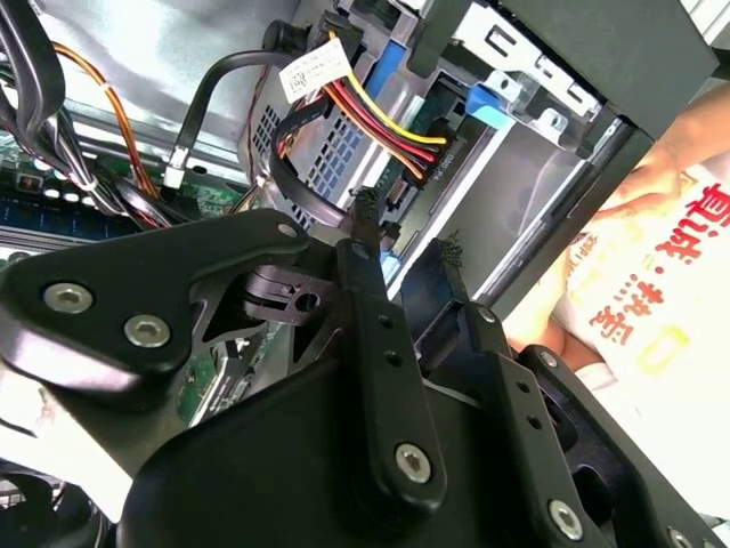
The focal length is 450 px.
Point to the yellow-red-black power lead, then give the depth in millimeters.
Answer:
(382, 114), 156 millimeters

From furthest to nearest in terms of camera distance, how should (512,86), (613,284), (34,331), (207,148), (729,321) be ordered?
(613,284), (729,321), (207,148), (512,86), (34,331)

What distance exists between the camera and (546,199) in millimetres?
202

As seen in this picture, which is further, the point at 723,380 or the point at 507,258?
the point at 723,380

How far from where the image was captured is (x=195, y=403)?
0.32m

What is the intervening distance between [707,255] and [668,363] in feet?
0.45

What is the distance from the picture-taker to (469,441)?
0.08m

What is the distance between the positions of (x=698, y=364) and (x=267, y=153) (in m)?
0.55

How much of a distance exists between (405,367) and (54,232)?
235mm

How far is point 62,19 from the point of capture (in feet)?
0.72

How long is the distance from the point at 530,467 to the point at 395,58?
0.16 m

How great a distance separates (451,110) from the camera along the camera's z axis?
0.536 ft

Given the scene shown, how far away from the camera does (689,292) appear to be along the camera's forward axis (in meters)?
0.53

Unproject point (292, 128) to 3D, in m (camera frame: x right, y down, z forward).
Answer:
(-0.029, -0.059, 0.185)

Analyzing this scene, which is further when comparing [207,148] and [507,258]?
[207,148]

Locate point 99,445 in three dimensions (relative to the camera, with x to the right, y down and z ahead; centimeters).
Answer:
(-3.6, 2.4, 6.1)

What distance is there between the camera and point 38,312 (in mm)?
61

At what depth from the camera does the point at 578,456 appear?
9.9 centimetres
